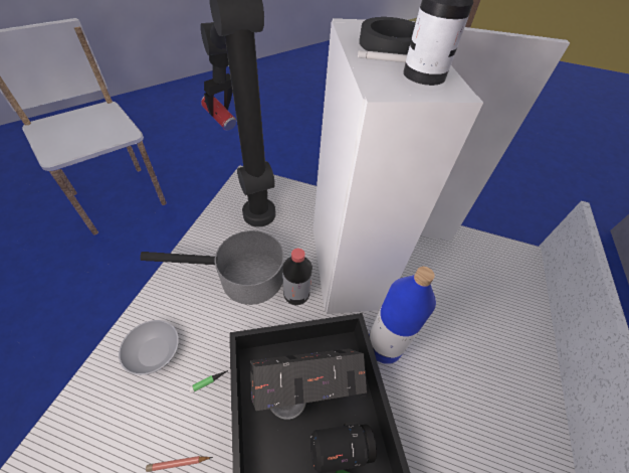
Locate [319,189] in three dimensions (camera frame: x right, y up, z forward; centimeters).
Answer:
(1.2, 11.9, 84.6)

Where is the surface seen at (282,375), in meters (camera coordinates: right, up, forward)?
(-0.055, -0.245, 0.583)

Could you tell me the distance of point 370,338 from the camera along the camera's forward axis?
758 mm

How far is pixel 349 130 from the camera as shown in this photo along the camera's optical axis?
0.49 m

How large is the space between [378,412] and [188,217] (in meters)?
1.56

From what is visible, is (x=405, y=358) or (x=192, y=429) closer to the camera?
(x=192, y=429)

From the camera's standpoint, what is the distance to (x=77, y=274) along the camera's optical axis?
1.62 m

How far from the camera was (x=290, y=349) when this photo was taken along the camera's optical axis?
77.3cm

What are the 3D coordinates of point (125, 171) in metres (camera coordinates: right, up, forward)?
(-1.211, 0.413, 2.119)

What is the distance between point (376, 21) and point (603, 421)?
82.9 centimetres

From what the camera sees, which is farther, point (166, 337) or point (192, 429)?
point (166, 337)

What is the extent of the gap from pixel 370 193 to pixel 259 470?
1.806 ft

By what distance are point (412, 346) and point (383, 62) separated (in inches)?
24.51

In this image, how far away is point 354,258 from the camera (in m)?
0.66

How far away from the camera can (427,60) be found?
425mm

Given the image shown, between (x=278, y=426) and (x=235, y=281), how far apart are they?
364 millimetres

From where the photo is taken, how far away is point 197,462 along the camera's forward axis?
619 mm

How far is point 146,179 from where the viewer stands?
6.835ft

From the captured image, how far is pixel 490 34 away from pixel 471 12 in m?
1.73

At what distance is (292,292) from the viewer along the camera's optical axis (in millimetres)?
803
